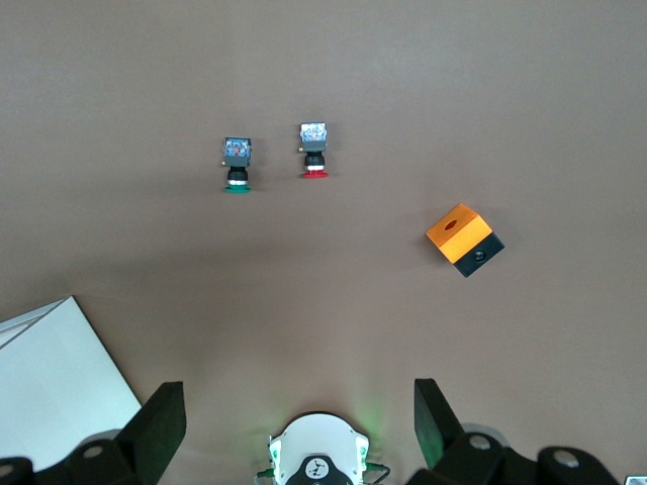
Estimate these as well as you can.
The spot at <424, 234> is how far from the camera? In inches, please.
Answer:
24.6 in
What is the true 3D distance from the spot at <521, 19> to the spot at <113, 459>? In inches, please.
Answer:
25.3 in
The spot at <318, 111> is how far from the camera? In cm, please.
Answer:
56.2 cm
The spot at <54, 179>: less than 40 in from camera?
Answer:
yes
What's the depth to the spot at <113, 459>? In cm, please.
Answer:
10.0 cm
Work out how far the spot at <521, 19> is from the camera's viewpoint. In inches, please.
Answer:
20.7 in
